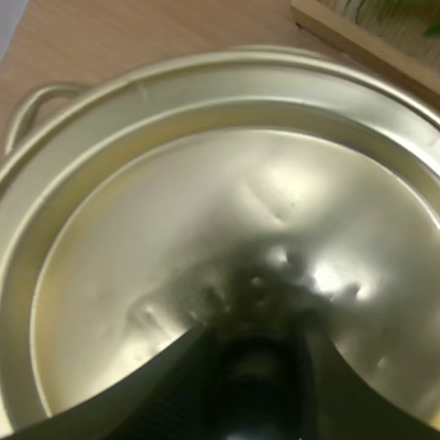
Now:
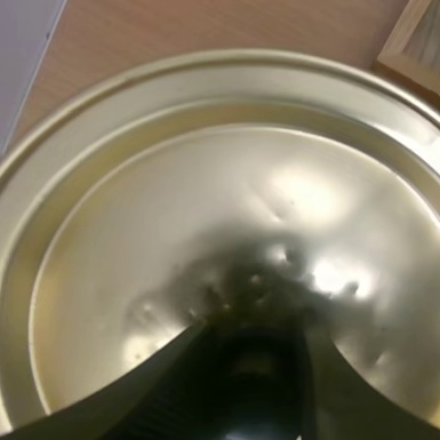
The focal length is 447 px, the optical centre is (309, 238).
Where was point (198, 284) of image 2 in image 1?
moved
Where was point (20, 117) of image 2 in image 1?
[6, 51]
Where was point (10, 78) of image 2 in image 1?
[0, 17]
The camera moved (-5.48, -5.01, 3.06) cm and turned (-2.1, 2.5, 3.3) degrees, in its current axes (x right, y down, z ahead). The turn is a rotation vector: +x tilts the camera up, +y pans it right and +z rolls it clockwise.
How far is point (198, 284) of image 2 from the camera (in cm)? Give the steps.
Match in image 1: it moved, so can't triangulate
Depth ≈ 14.1 cm
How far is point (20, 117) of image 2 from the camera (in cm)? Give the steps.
Match in image 1: (6, 51)
Lens distortion: too large to triangulate
Depth ≈ 22.4 cm
